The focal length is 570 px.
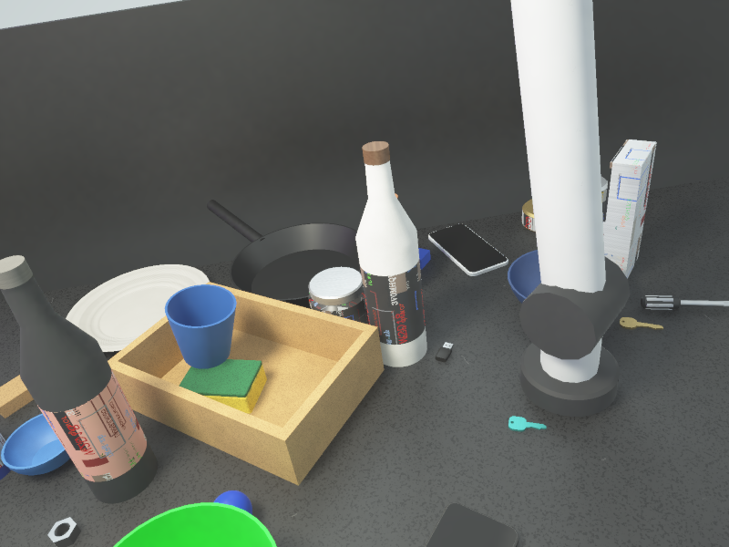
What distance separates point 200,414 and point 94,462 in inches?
4.69

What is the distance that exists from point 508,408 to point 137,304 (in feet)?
2.115

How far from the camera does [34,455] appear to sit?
0.718m

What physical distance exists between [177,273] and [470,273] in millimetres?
521

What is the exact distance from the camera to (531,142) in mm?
545

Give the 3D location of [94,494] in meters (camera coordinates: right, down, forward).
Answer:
(-0.309, 0.253, 0.651)

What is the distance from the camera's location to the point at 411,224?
68.8 cm

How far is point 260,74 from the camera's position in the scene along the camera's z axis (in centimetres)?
107.3

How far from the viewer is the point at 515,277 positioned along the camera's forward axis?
0.847 m

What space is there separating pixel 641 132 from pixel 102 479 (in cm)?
119.2

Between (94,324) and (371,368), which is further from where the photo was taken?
(94,324)

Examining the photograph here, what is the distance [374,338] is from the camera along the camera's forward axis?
0.730 meters

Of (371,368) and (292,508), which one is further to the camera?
(371,368)

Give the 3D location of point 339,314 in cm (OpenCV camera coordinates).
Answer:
(-3.4, 5.7, 77.6)

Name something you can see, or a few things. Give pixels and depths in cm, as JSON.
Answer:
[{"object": "key", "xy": [634, 324], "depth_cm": 77.9}, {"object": "box", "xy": [627, 201], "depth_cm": 78.6}, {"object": "bowl", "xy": [34, 448], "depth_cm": 72.3}, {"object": "bottle", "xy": [390, 264], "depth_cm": 68.2}]

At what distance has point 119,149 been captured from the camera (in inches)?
44.04

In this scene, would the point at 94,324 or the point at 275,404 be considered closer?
the point at 275,404

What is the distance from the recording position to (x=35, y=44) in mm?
1003
